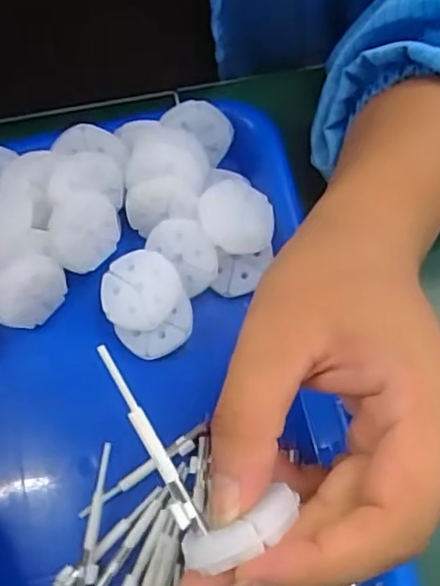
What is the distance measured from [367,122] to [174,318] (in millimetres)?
126

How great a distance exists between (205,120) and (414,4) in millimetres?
105

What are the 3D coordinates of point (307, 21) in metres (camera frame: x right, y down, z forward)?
(0.045, -0.139, 0.343)

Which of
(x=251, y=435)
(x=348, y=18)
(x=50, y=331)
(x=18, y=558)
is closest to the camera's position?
(x=251, y=435)

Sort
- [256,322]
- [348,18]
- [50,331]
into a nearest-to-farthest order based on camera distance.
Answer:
[256,322] → [50,331] → [348,18]

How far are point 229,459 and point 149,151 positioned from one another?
0.172 m

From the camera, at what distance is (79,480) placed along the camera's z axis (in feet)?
0.950

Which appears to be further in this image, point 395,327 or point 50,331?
point 50,331

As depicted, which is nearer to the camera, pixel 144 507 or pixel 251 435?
pixel 251 435

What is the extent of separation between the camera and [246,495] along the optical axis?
0.183 m

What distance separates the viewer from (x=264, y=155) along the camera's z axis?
12.72 inches

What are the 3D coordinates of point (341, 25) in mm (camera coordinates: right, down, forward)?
(64, -141, 353)

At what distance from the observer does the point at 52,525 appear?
0.922ft

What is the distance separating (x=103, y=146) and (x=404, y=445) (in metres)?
0.208

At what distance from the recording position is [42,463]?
0.959 ft

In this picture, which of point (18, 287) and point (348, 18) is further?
point (348, 18)

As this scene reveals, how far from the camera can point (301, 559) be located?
0.543 feet

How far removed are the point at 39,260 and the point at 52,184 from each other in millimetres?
36

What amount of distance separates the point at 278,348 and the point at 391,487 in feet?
0.180

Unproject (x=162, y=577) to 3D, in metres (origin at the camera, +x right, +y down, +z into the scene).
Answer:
(-0.025, 0.124, 0.263)

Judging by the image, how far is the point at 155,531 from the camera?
10.75 inches

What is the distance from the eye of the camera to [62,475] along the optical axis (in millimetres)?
291

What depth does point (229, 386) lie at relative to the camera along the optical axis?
0.198 meters
